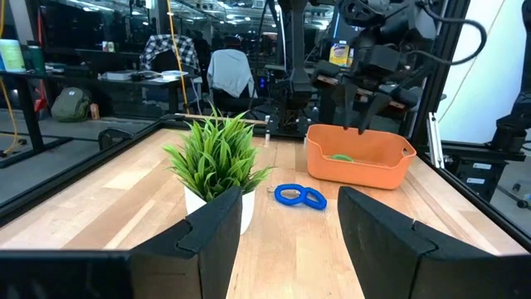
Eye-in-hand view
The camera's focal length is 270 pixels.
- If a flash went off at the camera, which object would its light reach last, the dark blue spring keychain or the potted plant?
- The dark blue spring keychain.
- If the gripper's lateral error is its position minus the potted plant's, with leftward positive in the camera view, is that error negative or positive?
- Negative.
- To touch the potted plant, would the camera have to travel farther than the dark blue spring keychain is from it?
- No.
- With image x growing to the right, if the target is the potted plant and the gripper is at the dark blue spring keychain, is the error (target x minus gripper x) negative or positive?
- Negative.
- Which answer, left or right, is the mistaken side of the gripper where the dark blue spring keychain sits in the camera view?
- Left.
